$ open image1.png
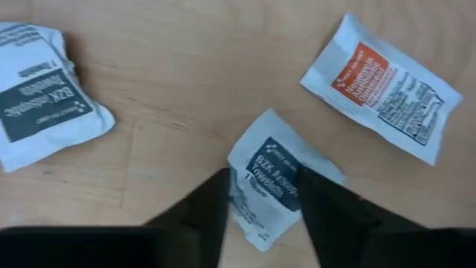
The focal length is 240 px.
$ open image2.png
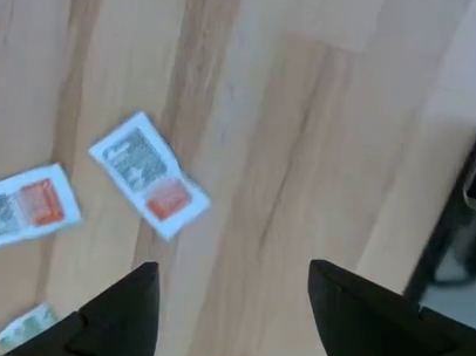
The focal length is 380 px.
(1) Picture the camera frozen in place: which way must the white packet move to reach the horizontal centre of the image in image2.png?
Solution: Right
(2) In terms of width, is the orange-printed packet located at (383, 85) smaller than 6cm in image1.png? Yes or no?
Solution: Yes
